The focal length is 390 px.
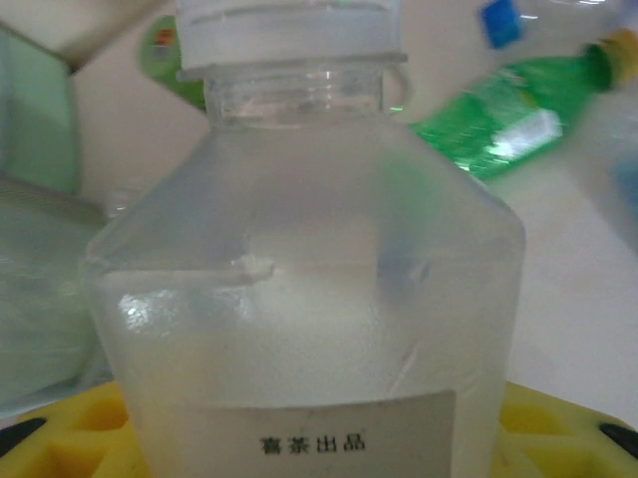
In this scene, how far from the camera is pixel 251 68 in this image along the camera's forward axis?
2.59 inches

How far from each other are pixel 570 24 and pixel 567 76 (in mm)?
79

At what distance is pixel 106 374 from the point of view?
13.54 inches

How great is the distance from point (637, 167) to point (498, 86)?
3.71 inches

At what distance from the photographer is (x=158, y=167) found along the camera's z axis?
16.59 inches

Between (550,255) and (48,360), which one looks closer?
(550,255)

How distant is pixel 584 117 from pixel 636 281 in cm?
11.0

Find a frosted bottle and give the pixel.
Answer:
[310, 280]

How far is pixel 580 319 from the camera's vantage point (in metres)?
0.241

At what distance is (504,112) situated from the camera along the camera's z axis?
0.730 feet

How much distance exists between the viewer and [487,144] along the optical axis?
22.8 centimetres

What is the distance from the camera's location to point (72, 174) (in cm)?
46.4

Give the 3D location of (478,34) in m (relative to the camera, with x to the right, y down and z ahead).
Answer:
(0.123, -0.156, 0.295)

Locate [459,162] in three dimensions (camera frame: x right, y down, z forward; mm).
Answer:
(85, -46, 234)

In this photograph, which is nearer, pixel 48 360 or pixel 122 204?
pixel 48 360

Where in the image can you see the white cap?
[290,30]

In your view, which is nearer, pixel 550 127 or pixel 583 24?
pixel 550 127

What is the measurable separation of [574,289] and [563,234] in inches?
1.40

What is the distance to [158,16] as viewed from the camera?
0.467 m
